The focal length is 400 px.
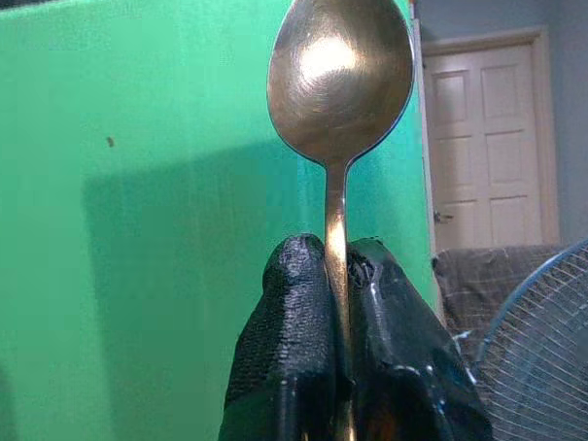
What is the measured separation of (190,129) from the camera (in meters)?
0.27

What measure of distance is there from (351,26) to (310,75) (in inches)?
0.72

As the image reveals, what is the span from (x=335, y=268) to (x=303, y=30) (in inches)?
3.08

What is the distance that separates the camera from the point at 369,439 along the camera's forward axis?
0.203 feet

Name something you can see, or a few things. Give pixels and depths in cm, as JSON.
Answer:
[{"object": "spoon", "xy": [339, 80], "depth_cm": 11.7}]

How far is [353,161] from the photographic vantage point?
11.3 centimetres

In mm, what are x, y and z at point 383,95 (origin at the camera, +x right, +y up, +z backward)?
(26, 36, -113)

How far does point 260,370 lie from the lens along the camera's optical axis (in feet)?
0.20

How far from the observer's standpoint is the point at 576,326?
35.5cm

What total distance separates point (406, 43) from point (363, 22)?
0.01m

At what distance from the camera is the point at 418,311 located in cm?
6.6

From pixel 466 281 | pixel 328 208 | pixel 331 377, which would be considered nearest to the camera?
pixel 331 377

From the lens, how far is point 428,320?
0.07 meters

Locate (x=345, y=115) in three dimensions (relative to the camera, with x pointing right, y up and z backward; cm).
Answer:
(1.5, 3.1, -11.6)

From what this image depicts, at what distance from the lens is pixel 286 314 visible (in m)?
0.07

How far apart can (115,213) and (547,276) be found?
392 mm

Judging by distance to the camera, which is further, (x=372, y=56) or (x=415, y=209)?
(x=415, y=209)

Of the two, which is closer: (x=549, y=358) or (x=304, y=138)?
(x=304, y=138)
